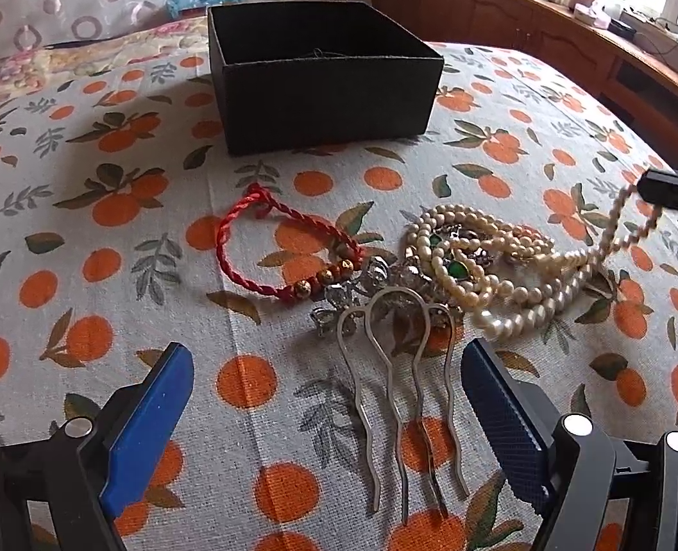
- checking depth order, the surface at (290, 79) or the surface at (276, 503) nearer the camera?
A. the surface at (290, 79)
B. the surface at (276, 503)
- B
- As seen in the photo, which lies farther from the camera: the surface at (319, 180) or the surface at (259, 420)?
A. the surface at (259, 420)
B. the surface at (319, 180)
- B
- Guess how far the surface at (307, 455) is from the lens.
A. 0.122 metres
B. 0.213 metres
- A
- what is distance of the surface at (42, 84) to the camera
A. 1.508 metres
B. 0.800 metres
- B
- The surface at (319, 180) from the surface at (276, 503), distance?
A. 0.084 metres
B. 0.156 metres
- B
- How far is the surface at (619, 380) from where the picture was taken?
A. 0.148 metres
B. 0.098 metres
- A
